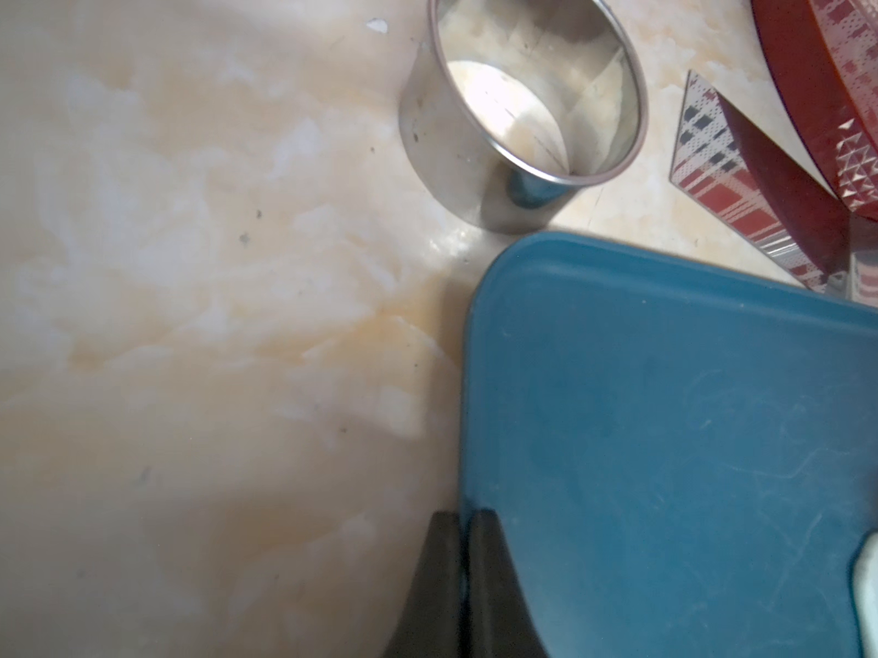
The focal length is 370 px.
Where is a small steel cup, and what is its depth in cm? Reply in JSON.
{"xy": [522, 103], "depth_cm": 14.2}
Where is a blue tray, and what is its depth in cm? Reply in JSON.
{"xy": [708, 419], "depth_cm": 13.9}
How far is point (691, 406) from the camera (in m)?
0.137
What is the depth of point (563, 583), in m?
0.104
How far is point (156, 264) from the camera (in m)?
0.089
